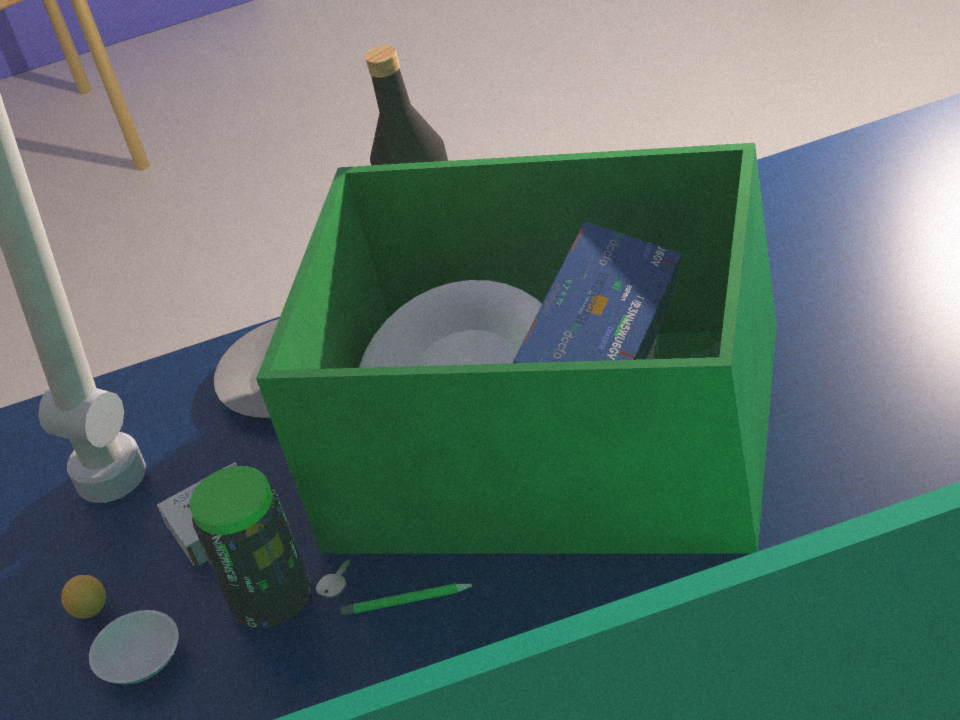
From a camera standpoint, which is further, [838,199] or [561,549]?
[838,199]

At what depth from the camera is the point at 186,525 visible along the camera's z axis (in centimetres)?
167.1

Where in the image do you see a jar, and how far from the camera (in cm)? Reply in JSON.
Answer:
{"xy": [250, 546], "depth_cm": 152.3}

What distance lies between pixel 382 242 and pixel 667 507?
0.43 meters

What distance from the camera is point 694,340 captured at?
176.6 cm

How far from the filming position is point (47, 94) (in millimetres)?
3864

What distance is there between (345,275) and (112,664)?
42.0cm

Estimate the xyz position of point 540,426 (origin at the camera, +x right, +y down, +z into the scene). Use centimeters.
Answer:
(5.0, 5.5, 148.9)

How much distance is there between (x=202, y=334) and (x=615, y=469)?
5.657 feet

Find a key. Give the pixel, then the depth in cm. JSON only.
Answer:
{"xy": [333, 583], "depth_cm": 161.5}

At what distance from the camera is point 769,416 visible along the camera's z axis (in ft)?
5.48

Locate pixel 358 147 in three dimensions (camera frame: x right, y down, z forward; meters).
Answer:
(-0.235, -0.412, 3.467)

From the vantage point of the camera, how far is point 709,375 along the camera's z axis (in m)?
1.42

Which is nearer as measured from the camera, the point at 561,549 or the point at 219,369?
the point at 561,549

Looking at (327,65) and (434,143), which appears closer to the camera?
(434,143)

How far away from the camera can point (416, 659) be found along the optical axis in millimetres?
1534

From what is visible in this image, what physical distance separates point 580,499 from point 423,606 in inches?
6.75

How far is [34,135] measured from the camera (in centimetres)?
374.4

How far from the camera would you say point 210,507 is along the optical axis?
1.52 metres
